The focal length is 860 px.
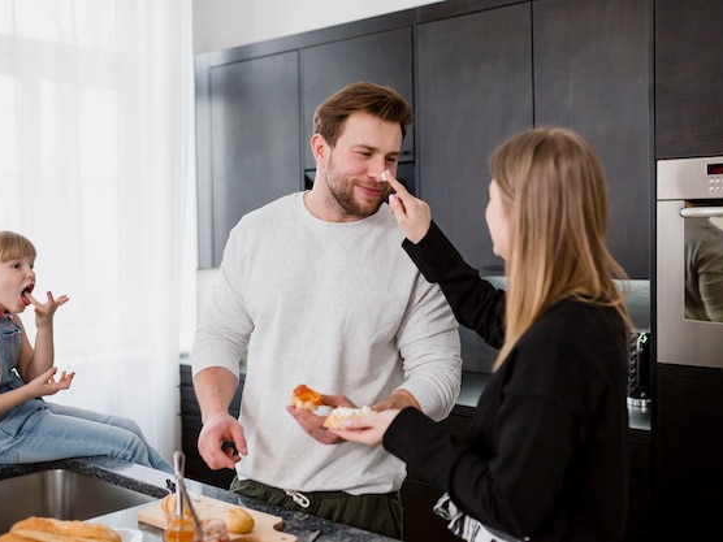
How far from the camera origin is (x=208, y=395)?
1.90 metres

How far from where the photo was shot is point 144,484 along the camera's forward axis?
1870 millimetres

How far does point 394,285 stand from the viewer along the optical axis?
1.91 metres

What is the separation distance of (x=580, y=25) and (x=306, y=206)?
1424 millimetres

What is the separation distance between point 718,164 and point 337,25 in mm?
1814

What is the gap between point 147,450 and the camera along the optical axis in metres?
2.49

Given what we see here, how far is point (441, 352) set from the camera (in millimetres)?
1876

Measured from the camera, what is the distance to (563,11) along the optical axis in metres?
2.95

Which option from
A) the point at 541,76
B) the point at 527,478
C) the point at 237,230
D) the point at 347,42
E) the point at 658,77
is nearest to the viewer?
the point at 527,478

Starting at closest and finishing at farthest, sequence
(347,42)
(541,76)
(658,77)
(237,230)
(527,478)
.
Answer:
(527,478) < (237,230) < (658,77) < (541,76) < (347,42)

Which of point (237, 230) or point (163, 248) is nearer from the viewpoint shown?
point (237, 230)

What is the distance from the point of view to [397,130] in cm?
195

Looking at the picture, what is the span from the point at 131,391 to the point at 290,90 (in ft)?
5.11

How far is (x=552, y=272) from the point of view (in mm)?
1308

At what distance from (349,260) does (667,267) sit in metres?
1.15

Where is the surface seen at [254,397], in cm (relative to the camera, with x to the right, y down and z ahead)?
(-24, 29, 195)

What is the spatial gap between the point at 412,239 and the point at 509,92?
1485mm

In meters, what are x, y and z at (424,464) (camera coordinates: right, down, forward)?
(0.10, 0.30, 1.34)

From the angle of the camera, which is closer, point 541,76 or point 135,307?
point 541,76

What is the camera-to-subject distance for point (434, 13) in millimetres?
3304

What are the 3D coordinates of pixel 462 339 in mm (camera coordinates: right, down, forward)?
(430, 294, 3645)

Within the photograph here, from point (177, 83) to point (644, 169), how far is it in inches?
90.2

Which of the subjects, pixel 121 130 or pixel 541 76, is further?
pixel 121 130
